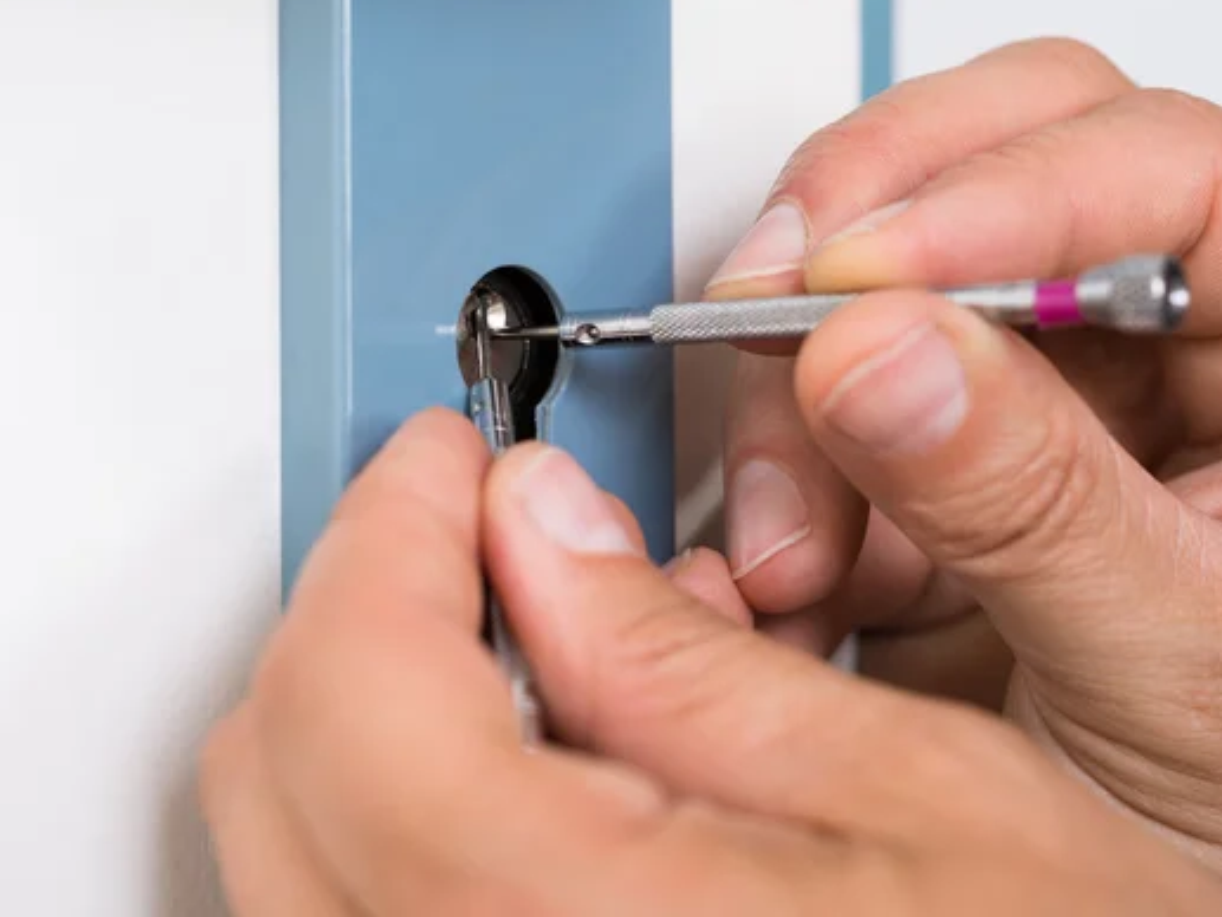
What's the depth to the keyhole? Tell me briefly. Roughly 13.2 in.
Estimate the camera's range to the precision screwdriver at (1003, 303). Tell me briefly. Around 11.3 in.
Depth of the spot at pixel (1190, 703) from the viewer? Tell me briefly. About 12.4 in.
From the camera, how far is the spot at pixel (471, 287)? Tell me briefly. 12.6 in from the camera.
